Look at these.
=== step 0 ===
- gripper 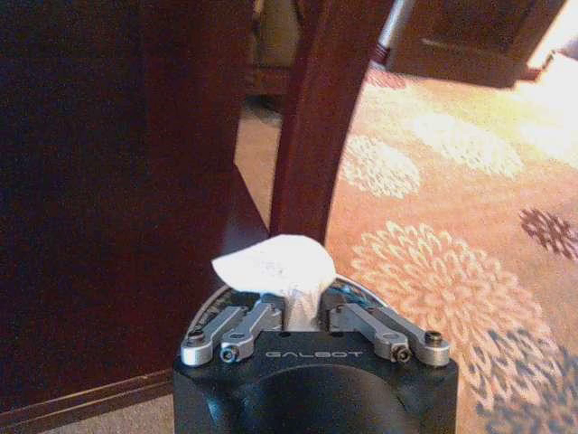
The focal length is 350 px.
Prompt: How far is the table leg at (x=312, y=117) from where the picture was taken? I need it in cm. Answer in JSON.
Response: {"answer_cm": 34.4}

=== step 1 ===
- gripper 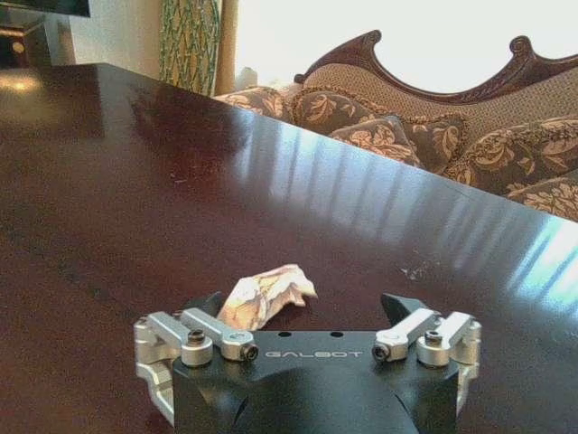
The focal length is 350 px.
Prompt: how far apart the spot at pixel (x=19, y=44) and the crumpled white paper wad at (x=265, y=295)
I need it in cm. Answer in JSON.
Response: {"answer_cm": 238.9}

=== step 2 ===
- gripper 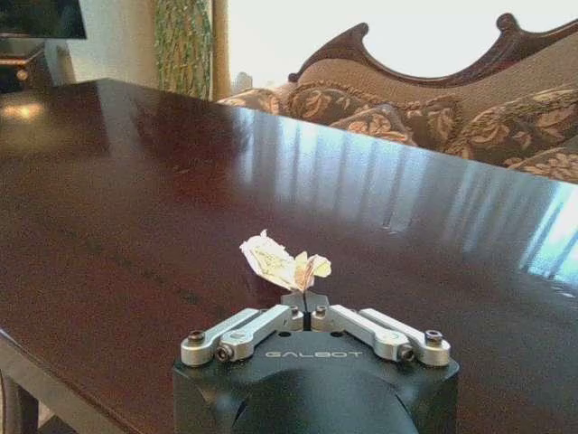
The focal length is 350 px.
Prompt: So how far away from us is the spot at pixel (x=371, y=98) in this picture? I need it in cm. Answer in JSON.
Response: {"answer_cm": 148.1}

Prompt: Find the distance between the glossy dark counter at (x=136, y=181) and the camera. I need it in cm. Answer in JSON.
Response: {"answer_cm": 32.4}

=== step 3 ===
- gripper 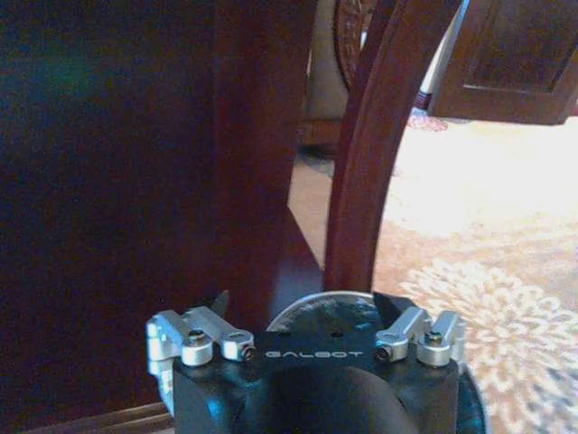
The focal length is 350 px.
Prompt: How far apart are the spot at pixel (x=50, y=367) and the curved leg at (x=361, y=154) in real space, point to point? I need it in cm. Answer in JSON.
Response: {"answer_cm": 52.1}

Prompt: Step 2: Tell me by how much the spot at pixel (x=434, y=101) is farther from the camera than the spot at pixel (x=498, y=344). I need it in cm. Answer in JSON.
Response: {"answer_cm": 119.4}

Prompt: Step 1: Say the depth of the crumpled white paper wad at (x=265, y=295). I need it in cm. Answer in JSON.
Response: {"answer_cm": 20.6}

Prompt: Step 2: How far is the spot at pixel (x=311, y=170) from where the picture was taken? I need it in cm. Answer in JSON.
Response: {"answer_cm": 37.8}

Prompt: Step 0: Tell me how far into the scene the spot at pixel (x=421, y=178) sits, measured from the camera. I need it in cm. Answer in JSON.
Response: {"answer_cm": 107.0}

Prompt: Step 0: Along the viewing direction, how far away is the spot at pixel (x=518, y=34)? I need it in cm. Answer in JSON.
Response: {"answer_cm": 182.1}

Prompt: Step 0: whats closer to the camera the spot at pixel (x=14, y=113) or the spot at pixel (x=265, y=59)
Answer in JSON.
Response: {"answer": "spot at pixel (x=14, y=113)"}

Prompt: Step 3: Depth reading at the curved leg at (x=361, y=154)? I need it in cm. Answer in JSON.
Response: {"answer_cm": 41.1}

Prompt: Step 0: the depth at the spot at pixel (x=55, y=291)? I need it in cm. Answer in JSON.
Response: {"answer_cm": 48.9}

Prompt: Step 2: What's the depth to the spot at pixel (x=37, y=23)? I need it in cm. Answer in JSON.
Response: {"answer_cm": 179.6}

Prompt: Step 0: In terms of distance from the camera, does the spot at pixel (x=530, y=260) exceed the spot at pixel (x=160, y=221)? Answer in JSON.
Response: {"answer": true}

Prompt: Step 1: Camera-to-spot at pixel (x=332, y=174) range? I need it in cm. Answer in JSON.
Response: {"answer_cm": 39.4}

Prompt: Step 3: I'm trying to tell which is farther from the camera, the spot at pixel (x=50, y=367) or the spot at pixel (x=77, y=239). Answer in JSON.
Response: {"answer": "spot at pixel (x=77, y=239)"}

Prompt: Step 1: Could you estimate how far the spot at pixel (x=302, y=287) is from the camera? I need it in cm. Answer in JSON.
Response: {"answer_cm": 22.0}

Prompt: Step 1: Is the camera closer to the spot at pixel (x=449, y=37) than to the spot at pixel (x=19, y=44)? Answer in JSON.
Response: {"answer": true}

